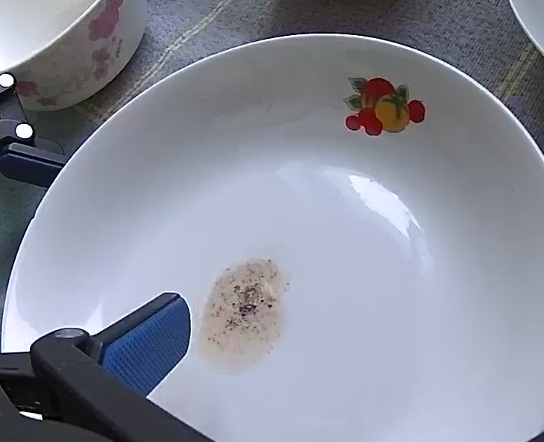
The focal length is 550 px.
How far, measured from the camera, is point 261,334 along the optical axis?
172 mm

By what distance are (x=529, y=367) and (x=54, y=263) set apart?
6.24 inches

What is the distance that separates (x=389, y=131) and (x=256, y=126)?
0.050 metres

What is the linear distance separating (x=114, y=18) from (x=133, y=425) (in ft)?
0.673

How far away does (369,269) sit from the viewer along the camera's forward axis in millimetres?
169

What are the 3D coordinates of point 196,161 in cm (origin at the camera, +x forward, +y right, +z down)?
(20.7, -2.8, -2.2)

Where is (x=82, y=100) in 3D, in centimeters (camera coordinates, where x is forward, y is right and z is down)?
(25.5, -9.3, -5.6)

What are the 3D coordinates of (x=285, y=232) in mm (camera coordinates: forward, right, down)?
(186, 4, 4)

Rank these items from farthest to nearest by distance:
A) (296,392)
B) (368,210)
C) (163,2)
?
1. (163,2)
2. (368,210)
3. (296,392)

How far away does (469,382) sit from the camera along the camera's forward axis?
0.135 metres

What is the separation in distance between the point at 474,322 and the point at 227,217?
93 millimetres

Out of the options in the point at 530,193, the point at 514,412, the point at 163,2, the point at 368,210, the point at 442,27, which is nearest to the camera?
the point at 514,412

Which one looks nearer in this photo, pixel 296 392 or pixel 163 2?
pixel 296 392

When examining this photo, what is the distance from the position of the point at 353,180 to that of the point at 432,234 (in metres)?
0.035

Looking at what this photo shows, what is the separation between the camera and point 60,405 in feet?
0.282

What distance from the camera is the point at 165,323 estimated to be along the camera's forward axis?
130 mm

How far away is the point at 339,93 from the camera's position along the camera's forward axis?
0.624 ft

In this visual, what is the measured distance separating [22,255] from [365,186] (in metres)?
0.124

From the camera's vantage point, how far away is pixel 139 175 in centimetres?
20.7

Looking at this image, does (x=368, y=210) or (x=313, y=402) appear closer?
(x=313, y=402)

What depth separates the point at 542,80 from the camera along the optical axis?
185 millimetres

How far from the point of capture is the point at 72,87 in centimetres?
24.2

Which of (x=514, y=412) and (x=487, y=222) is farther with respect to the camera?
(x=487, y=222)
